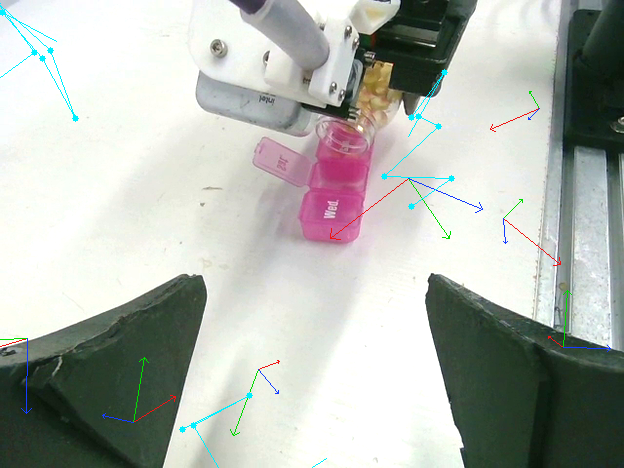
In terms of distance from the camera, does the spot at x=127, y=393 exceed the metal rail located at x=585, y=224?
No

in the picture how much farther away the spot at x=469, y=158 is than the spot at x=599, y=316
7.3 cm.

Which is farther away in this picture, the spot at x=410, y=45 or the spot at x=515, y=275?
The spot at x=515, y=275 is further.

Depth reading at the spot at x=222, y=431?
Close to 19.6 cm.

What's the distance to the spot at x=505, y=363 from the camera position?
Its depth is about 8.6 cm.

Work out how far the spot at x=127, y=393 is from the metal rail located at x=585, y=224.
Looks like 28.0 cm.

